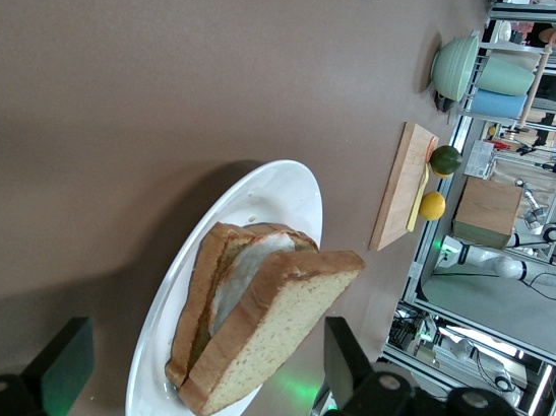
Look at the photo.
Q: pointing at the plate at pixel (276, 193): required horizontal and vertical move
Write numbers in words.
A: right four centimetres; up four centimetres
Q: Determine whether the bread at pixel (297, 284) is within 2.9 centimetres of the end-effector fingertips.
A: no
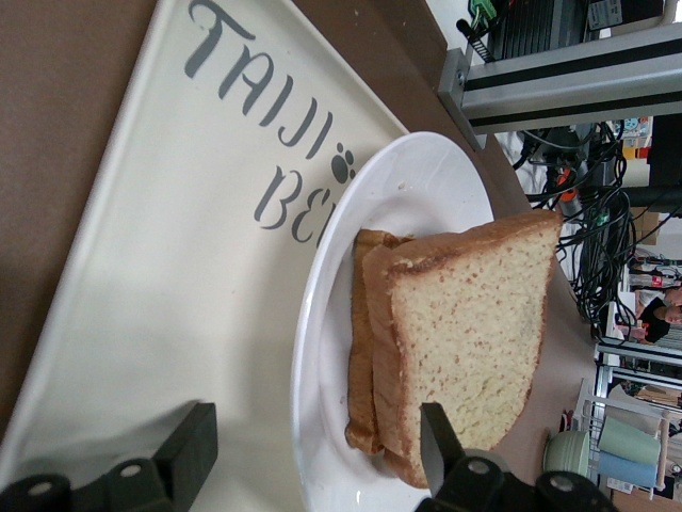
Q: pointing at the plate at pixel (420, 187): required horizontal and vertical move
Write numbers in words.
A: right five centimetres; up ten centimetres
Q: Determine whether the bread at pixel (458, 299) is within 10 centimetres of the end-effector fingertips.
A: yes
